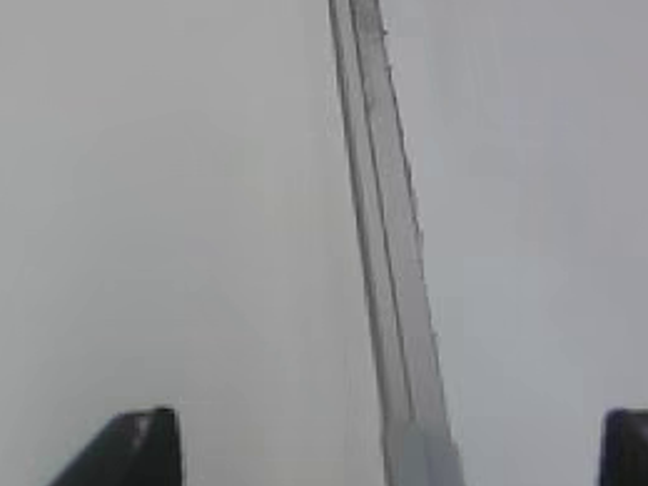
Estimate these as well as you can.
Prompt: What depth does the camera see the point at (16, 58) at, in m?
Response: 0.473 m

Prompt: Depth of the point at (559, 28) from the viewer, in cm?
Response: 46.0 cm

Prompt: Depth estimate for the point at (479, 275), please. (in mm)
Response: 397 mm

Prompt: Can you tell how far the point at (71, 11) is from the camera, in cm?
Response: 48.7 cm

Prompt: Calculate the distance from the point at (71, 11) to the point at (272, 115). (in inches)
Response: 4.0 in

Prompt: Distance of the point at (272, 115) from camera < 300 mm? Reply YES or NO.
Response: NO

